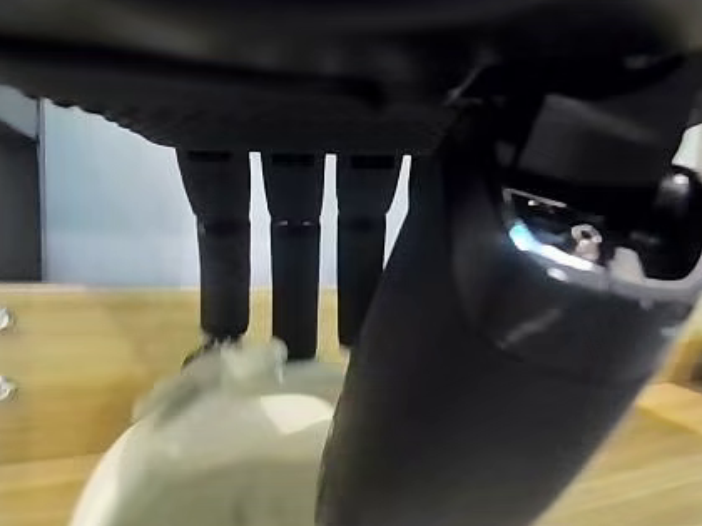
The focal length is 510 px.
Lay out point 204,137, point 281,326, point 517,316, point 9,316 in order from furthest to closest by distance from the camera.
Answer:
point 9,316
point 281,326
point 204,137
point 517,316

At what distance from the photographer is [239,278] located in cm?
14.2

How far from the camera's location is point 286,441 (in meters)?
0.141

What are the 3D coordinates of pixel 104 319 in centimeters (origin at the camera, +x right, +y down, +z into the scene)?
(-12.0, 2.7, 24.4)

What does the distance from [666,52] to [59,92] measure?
7.3 centimetres

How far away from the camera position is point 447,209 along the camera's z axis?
0.058 m

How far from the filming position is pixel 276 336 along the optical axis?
0.488 ft

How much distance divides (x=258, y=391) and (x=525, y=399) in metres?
0.103

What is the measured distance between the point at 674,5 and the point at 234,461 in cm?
14.8

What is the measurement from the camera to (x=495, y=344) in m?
0.054

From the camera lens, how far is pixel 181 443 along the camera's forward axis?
15.5 cm

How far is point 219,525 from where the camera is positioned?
0.530ft

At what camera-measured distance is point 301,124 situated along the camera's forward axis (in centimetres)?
7.2

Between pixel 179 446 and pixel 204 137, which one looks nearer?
pixel 204 137

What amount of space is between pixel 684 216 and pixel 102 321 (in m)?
0.246

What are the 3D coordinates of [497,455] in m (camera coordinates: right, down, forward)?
(0.017, 0.023, 0.061)

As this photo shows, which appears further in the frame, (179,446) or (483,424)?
(179,446)

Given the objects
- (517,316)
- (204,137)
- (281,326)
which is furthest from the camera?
(281,326)

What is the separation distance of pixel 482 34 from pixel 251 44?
0.084 feet

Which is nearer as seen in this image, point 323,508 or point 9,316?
point 323,508

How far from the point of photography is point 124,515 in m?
0.163

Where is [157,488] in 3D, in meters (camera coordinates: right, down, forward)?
(-0.062, 0.072, 0.163)

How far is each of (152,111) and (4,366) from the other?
22.7 cm
